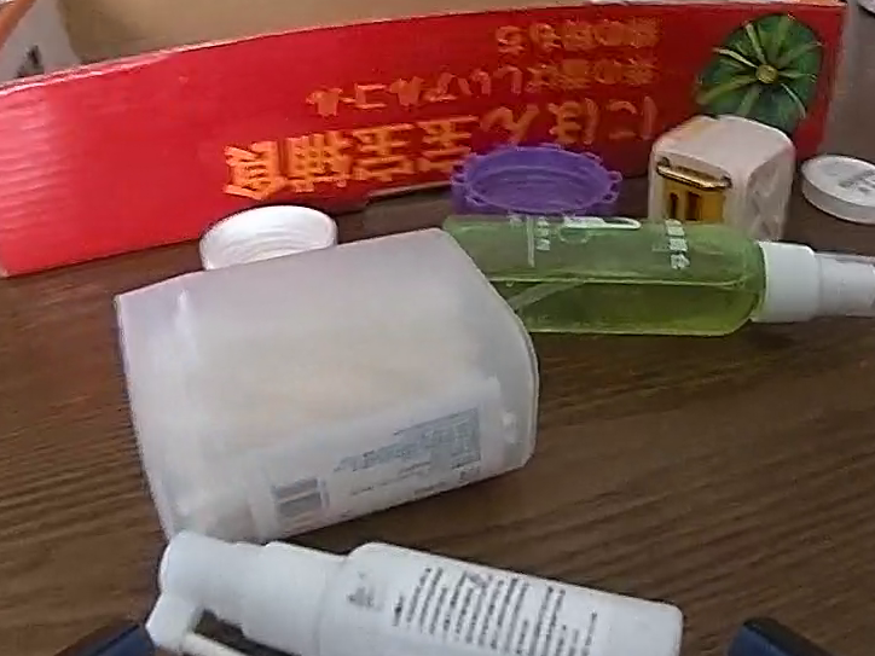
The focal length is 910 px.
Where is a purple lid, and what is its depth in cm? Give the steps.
Location: (532, 181)
Edges: (450, 180), (623, 180)
Span in pixels = 623 − 450 = 173 px
Actual span ≈ 5.6 cm
Depth = focal length × actual span ÷ span in pixels = 910 × 5.6 ÷ 173 = 29.5 cm
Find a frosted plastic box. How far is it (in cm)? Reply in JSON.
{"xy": [316, 384], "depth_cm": 17.0}
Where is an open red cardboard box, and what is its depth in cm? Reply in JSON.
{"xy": [403, 131], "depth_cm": 29.5}
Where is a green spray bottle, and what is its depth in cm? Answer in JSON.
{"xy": [643, 270], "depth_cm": 23.2}
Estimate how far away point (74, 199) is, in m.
0.278
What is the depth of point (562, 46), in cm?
28.7
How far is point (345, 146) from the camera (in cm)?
29.3
